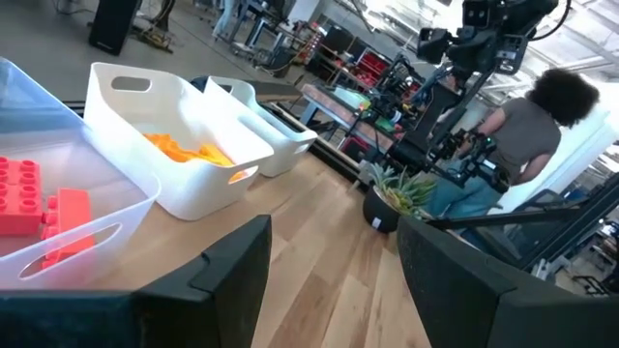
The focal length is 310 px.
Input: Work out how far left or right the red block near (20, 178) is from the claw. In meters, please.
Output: Left 0.227 meters.
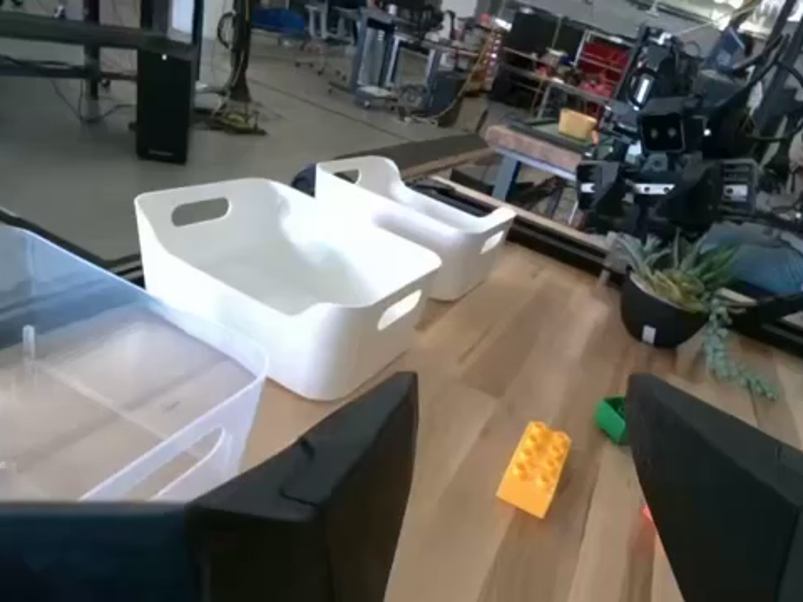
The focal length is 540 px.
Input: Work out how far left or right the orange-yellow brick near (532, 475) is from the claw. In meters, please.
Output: Right 0.020 meters.
